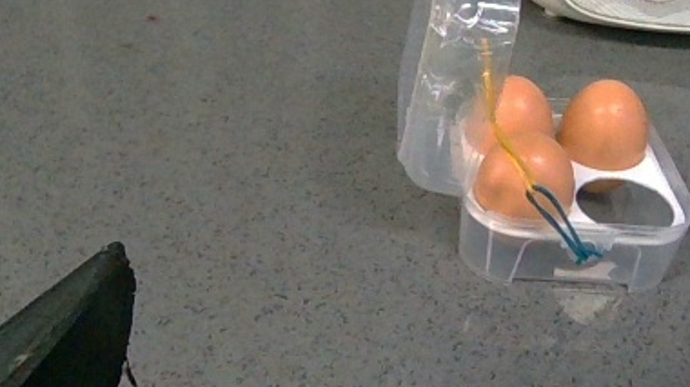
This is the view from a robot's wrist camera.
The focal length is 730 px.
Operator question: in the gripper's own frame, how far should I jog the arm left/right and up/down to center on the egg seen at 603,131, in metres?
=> 0.104 m to the right, then 0.104 m down
